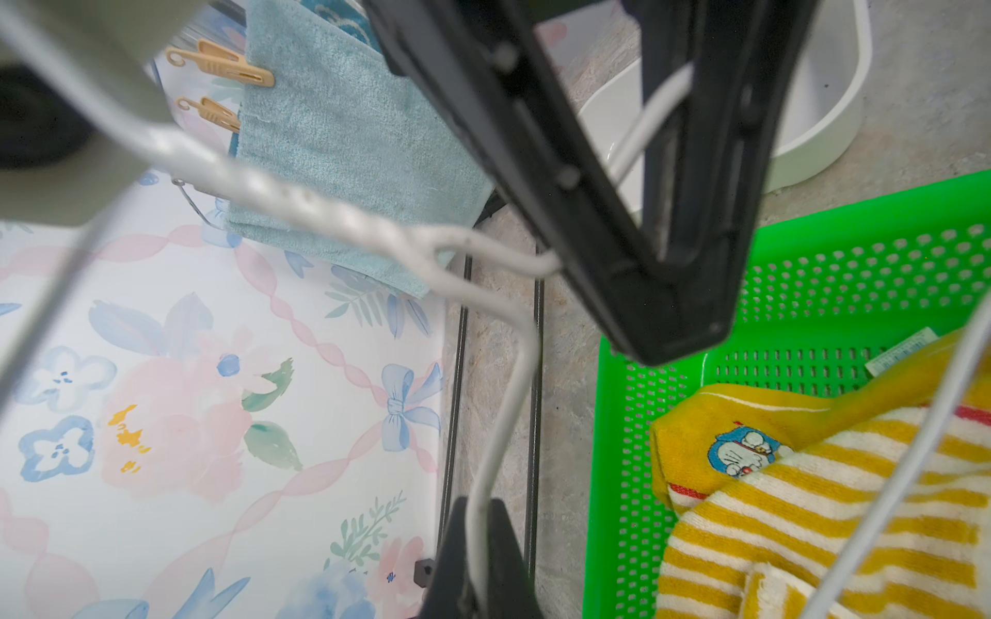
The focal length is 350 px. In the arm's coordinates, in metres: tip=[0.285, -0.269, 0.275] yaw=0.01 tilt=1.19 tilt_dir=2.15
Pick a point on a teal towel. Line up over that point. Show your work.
Teal towel: pixel (344, 134)
Where the gripper would land: (748, 495)
Offset right in the image ≈ -0.231 m
Offset up in the image ≈ 0.342 m
Image right, in the arm's axes = (cos(yaw), sin(yaw)) = (cos(0.01), sin(0.01)) = (1.000, 0.010)
Image up, in the arm's axes = (-sin(yaw), cos(yaw)) = (-0.010, 1.000)
Move = offset right × image right + offset up × image up = -0.231 × (1.000, 0.010) + 0.342 × (-0.010, 1.000) = (-0.234, 0.340) m
New position = tip + move = (0.285, -0.269) + (-0.234, 0.340) = (0.051, 0.071) m
Distance to move = √((-0.234)² + 0.340²) = 0.413 m
Lined up before the move (within 0.02 m)? 0.413 ≥ 0.02, so no
